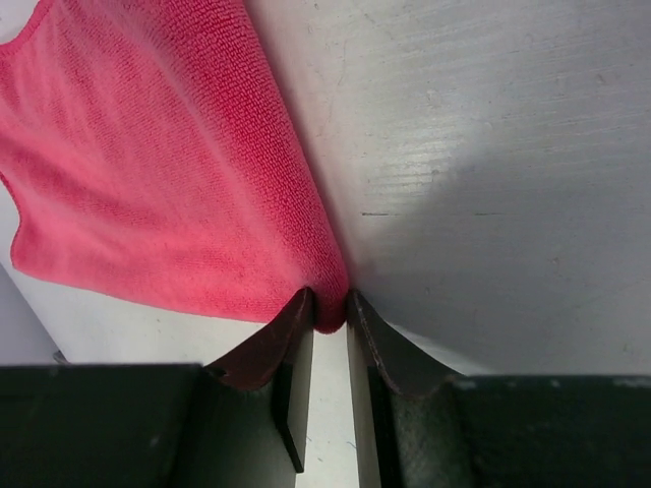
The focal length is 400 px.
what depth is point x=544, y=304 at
10.6 cm
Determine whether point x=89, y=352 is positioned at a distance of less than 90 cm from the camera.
yes
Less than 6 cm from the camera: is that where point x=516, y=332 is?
no
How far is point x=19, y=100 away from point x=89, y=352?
40.5 cm
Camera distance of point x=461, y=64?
9.0 cm
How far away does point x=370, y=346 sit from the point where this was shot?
9.1 cm
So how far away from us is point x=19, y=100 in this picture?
20.7 cm
